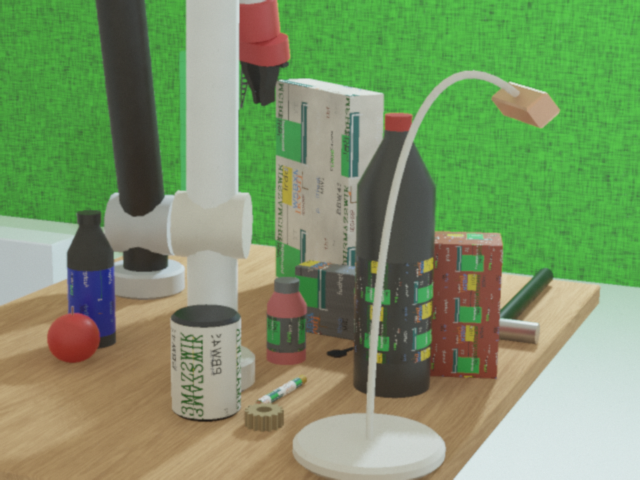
How far back from the lens is the can at <206, 362>? (Unit: metres) 1.35 m from the camera.
Judging from the image, how far is the bottle at <286, 323> from the can at <206, 362>? (Unit: metres) It comes to 0.21 m.
Tell me if the gear at <264, 417> is farther away than the spot at <391, 107>. Reply YES or NO. NO.
Which has more distance from the camera: the hammer at <520, 306> or the spot at <185, 242>? It would be the hammer at <520, 306>.
Estimate how far from the lens the bottle at <286, 323> is. (Unit: metres) It's roughly 1.54 m from the lens.
Length of the straight line joining the hammer at <520, 306> and the spot at <377, 106>? (Unit: metres) ~0.33 m
Need depth of the spot at <121, 199> from the camera. (Unit: metres) It's 1.81 m away.
